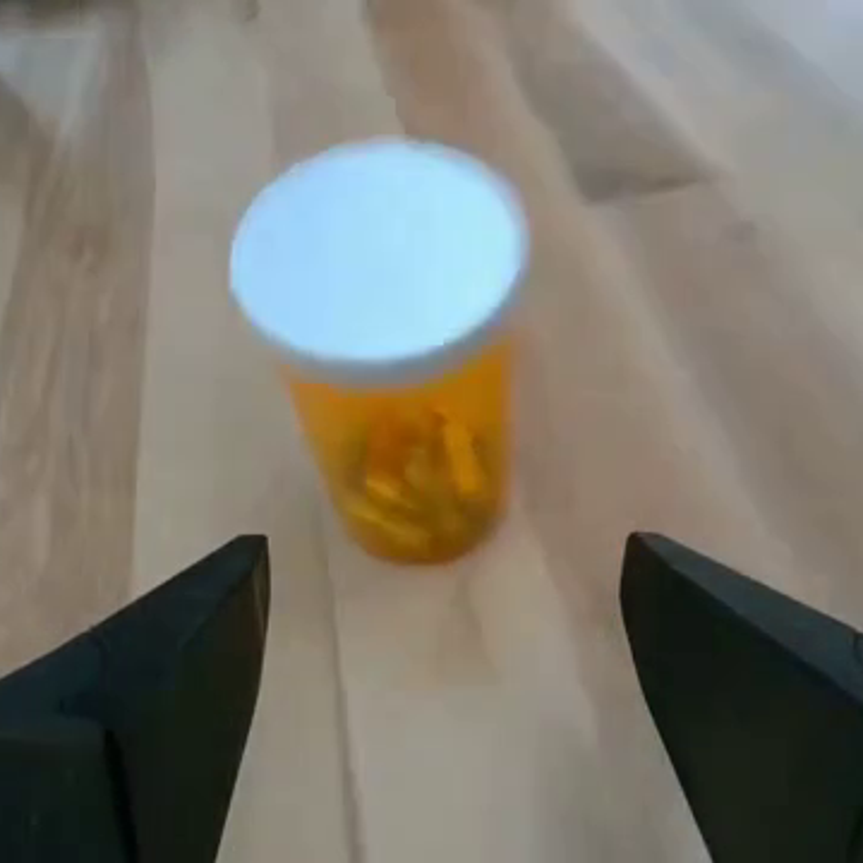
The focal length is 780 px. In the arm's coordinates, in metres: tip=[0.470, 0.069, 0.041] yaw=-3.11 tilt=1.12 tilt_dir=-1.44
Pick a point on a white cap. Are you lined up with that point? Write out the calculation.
White cap: at (379, 238)
Going straight down, the gripper lands at: (486, 703)
Gap right in the picture ~ -0.005 m
Gap up in the picture ~ 0.045 m
Picture right, in the arm's axes = (cos(yaw), sin(yaw)) = (cos(-3.11), sin(-3.11)) = (-1.000, -0.032)
Picture up, in the arm's axes = (-sin(yaw), cos(yaw)) = (0.032, -1.000)
Move = gap right * picture right + gap up * picture up = -0.005 * (-1.000, -0.032) + 0.045 * (0.032, -1.000) = (0.006, -0.045) m
Goal = tip + move = (0.470, 0.069) + (0.006, -0.045) = (0.476, 0.024) m
Length of the move = sqrt(0.006**2 + (-0.045)**2) = 0.045 m
Lined up (within 0.02 m)? 0.045 >= 0.02, so no
